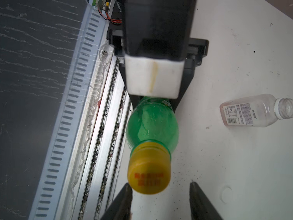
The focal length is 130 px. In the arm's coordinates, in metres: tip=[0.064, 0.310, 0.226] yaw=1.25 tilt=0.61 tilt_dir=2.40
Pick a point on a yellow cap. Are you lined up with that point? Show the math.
Yellow cap: at (149, 173)
Spot straight below the gripper: (135, 146)
Offset right in the picture: about -0.011 m, after correcting for the viewing angle (in raw pixels, the point is right of the landing spot)
Offset up in the picture: about 0.015 m, after correcting for the viewing angle (in raw pixels, the point is below the landing spot)
Picture right, in the arm's axes = (cos(yaw), sin(yaw)) = (cos(1.25), sin(1.25)) = (0.315, 0.949)
Picture up, in the arm's axes = (-sin(yaw), cos(yaw)) = (-0.949, 0.315)
Move = offset right * picture right + offset up * picture up = -0.011 * (0.315, 0.949) + 0.015 * (-0.949, 0.315) = (-0.018, -0.006) m
Target = tip + move = (0.064, 0.310) + (-0.018, -0.006) = (0.046, 0.304) m
Distance to move = sqrt((-0.018)^2 + (-0.006)^2) = 0.019 m
Lined up (within 0.02 m)? 0.019 < 0.02, so yes
